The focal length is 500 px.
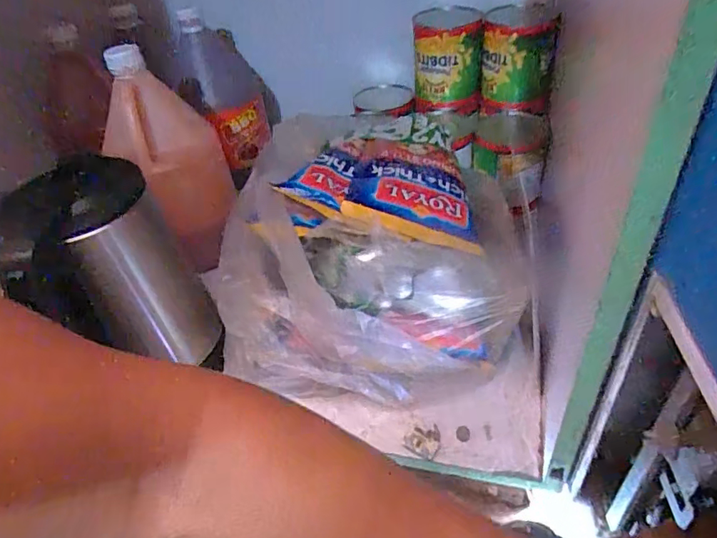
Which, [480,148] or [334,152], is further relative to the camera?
[480,148]

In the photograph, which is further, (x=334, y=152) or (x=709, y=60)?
(x=334, y=152)

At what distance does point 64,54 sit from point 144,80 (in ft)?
0.28

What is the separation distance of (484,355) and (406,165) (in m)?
0.22

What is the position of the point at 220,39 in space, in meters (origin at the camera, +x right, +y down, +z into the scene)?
(-0.233, -0.389, 0.846)

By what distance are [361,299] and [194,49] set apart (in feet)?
2.05

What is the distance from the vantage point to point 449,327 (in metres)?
0.48

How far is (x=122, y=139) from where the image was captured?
1.873ft

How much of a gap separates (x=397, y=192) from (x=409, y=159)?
80 millimetres

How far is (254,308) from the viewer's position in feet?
1.64

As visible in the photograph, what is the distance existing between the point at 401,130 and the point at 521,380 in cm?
33.5

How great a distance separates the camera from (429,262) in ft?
1.62

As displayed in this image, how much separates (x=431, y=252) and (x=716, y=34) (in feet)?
1.04

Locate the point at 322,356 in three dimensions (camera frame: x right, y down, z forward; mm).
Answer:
(-34, 82, 471)

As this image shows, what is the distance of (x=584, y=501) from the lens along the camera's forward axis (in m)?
0.44

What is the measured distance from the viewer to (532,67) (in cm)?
68.6

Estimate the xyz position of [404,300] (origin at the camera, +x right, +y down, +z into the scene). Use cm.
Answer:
(4.6, 3.2, 50.2)

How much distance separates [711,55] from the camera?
0.660 ft

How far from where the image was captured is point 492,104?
2.413 ft

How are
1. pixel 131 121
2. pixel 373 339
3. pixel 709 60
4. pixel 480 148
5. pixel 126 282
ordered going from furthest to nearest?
pixel 480 148 → pixel 131 121 → pixel 126 282 → pixel 373 339 → pixel 709 60

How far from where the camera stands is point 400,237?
492 millimetres

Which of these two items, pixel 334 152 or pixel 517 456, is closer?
pixel 517 456

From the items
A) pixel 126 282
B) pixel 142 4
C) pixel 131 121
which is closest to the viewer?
pixel 126 282
